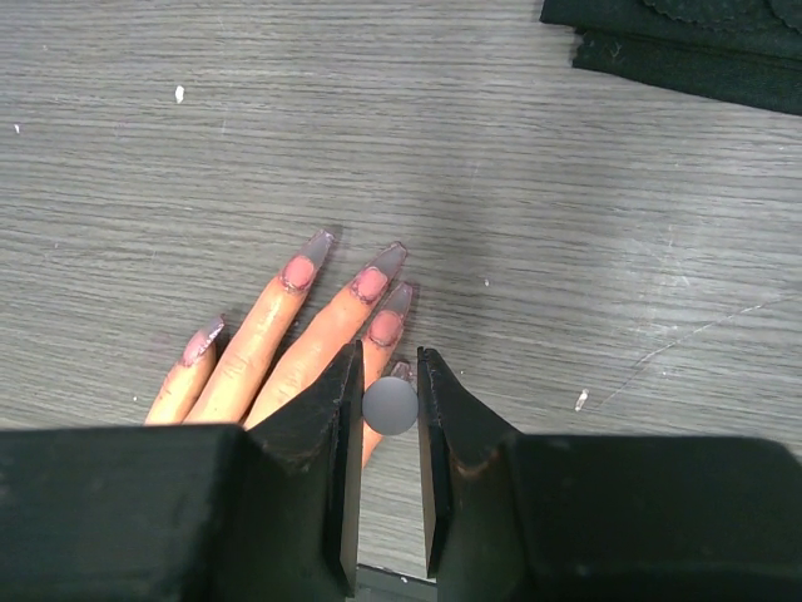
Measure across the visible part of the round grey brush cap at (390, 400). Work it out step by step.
True size ~ 1.4 cm
Edges: (390, 375), (390, 435)
Size in pixels = 435 - 375 = 60 px
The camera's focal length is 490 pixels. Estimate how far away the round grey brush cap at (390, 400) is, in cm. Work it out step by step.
Depth = focal length * true size / size in pixels = 490 * 1.4 / 60 = 11.4 cm
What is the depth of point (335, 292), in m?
0.185
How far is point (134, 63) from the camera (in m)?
0.184
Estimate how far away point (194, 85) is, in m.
0.180
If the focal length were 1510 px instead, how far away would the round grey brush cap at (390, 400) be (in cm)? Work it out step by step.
Depth = focal length * true size / size in pixels = 1510 * 1.4 / 60 = 35.2 cm
